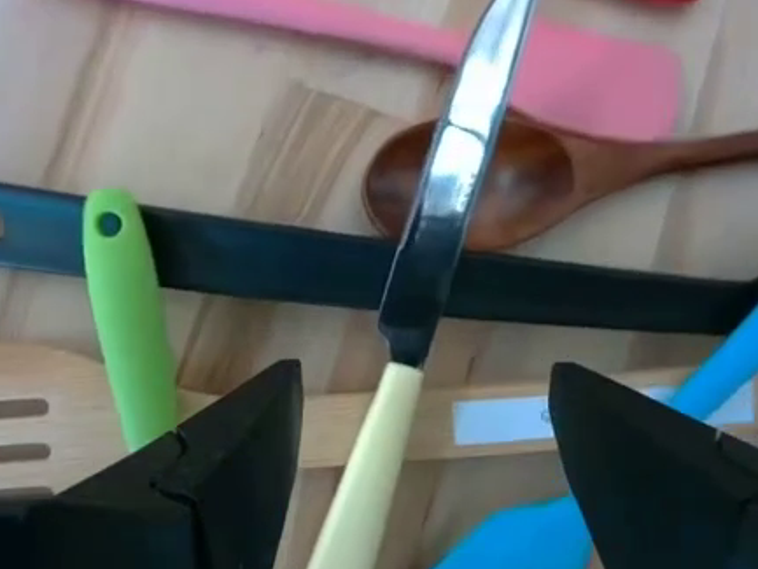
- With the camera looking straight north, which compass direction, west or east, leads from the blue utensil located at x=522, y=554 toward the green utensil located at x=125, y=298?
= west
- In top-left-origin pixel coordinates, is the y of the blue utensil located at x=522, y=554 minus the y of the green utensil located at x=125, y=298 negative or positive?
= positive
- Would shifting the blue utensil located at x=522, y=554 a little to the left in the picture bring it closer to the green utensil located at x=125, y=298 there?
= yes
